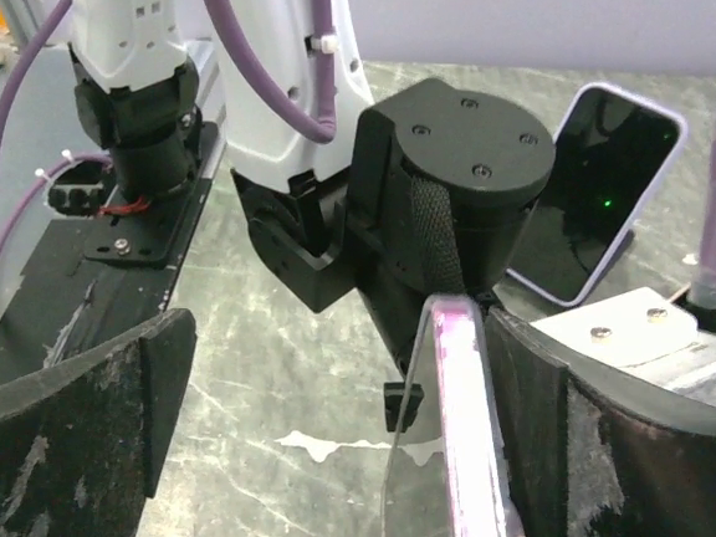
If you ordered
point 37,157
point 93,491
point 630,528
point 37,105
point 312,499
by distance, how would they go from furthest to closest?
point 37,105 > point 37,157 > point 312,499 > point 93,491 > point 630,528

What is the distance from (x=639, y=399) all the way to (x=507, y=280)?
1.235 feet

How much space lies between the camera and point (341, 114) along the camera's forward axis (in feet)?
0.770

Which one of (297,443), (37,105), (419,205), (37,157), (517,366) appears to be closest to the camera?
(517,366)

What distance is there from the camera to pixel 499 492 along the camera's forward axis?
0.103 m

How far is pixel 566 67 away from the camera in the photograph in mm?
698

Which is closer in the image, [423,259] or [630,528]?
[630,528]

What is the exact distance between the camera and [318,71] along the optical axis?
218 mm

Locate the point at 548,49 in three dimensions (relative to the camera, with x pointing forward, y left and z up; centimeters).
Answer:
(67.9, -24.5, 28.1)

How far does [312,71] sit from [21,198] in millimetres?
404

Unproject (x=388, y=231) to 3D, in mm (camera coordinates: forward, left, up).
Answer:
(220, -12, 15)

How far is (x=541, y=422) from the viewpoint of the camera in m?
0.107

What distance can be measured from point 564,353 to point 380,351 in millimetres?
299

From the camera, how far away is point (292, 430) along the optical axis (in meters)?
0.360

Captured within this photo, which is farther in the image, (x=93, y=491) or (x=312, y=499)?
(x=312, y=499)

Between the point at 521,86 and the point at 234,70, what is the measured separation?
0.527 metres

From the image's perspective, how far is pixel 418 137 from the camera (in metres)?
0.189

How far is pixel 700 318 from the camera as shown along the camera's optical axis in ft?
0.472

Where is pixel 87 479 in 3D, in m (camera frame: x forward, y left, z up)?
(0.093, 0.046, -0.036)

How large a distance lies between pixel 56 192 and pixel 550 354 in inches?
19.96

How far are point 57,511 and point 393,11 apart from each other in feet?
2.214

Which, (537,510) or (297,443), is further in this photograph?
(297,443)

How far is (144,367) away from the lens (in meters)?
0.117
